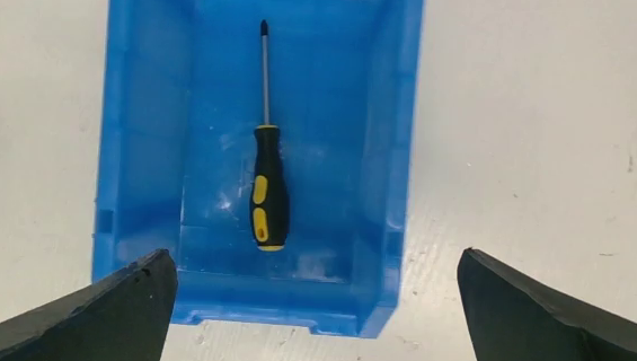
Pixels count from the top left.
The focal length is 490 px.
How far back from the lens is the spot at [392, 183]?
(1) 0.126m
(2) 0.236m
(2) 0.236m
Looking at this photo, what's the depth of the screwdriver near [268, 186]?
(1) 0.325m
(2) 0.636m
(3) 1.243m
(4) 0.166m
(1) 0.325m
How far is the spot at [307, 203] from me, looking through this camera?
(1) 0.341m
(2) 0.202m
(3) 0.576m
(1) 0.341m
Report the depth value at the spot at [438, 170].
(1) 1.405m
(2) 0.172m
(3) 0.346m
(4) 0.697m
(3) 0.346m
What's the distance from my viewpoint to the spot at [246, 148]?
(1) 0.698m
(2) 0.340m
(2) 0.340m
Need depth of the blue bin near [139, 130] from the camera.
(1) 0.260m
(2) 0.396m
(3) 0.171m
(1) 0.260m
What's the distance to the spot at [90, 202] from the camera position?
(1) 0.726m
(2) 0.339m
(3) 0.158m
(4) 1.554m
(2) 0.339m
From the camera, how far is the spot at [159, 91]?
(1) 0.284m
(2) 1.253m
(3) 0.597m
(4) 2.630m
(1) 0.284m
